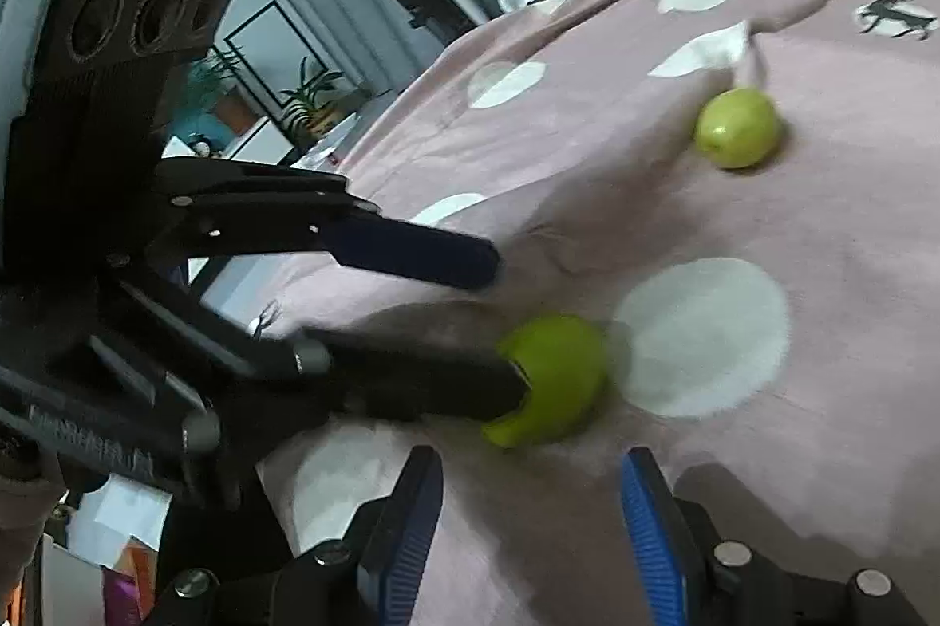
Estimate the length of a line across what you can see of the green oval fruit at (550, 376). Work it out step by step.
Physical size ~ 4.0 cm
Endpoints: (538, 443), (563, 315)
Apparent size = sqrt((563 - 538)**2 + (443 - 315)**2) = 130 px
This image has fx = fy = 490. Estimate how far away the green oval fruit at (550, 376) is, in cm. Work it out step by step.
Depth = focal length * physical size / apparent size = 490 * 4.0 / 130 = 15.1 cm
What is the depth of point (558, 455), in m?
0.156
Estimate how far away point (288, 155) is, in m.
1.746
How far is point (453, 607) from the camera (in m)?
0.133
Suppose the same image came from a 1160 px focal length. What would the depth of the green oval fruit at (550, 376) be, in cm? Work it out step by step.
Depth = focal length * physical size / apparent size = 1160 * 4.0 / 130 = 35.7 cm
